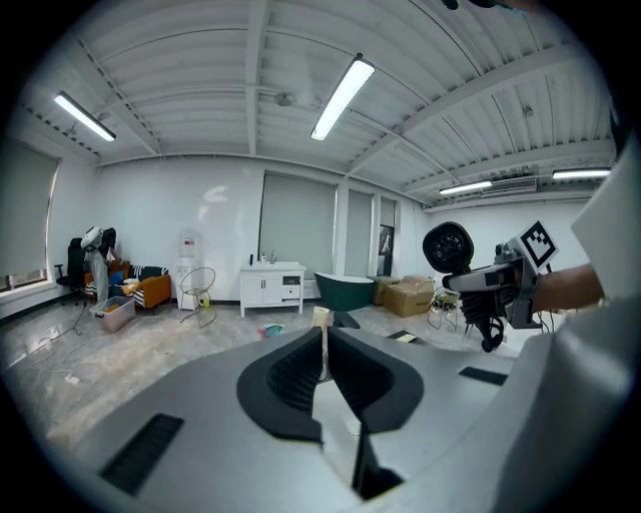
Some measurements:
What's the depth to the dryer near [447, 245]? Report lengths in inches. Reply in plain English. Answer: From the lens, the dryer near [447, 245] is about 6.6 in away.
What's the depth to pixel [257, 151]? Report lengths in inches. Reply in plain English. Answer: From the lens, pixel [257, 151] is about 86.4 in away.
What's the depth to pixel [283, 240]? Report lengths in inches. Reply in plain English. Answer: From the lens, pixel [283, 240] is about 109.8 in away.
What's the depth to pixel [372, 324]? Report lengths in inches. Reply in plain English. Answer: From the lens, pixel [372, 324] is about 83.1 in away.
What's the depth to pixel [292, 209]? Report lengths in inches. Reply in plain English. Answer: From the lens, pixel [292, 209] is about 111.1 in away.
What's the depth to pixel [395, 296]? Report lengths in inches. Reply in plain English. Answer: From the lens, pixel [395, 296] is about 100.2 in away.
